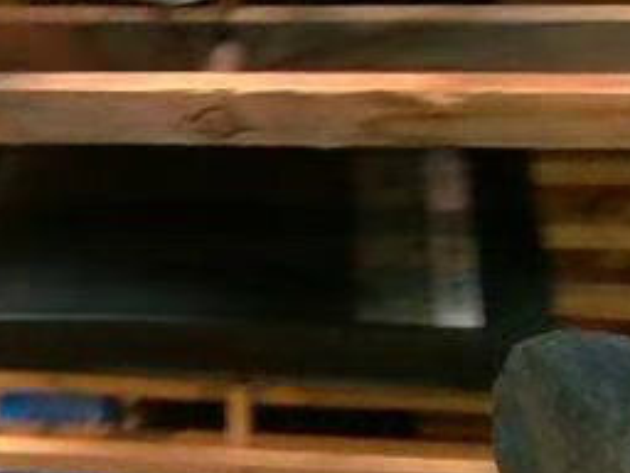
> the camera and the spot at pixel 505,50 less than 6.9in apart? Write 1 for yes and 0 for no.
0
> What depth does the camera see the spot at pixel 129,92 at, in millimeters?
217mm
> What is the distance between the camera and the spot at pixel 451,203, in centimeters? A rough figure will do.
39cm
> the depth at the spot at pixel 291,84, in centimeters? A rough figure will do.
22cm
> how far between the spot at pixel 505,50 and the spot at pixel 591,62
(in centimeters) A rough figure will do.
2cm
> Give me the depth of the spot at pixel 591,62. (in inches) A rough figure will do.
9in
